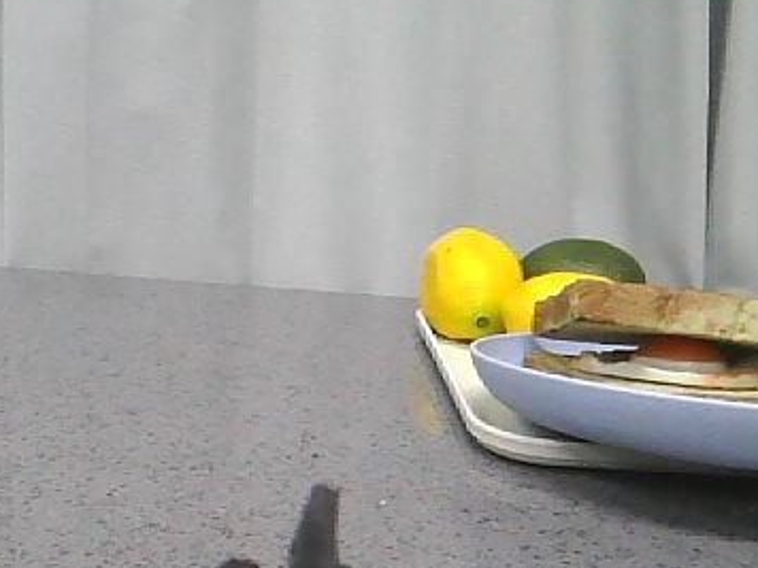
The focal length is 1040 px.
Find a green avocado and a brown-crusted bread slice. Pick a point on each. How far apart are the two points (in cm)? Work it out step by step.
Green avocado: at (582, 260), depth ≈ 64.2 cm
Brown-crusted bread slice: at (710, 320), depth ≈ 44.6 cm
Gap across the image ≈ 5.2 cm
Depth gap = 64.2 - 44.6 = 19.6 cm
Straight-line distance = sqrt(gap across the image^2 + depth gap^2) = sqrt(5.2^2 + 19.6^2) = 20.3 cm
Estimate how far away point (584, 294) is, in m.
0.446
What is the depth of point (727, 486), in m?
0.465
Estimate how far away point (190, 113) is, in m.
0.750
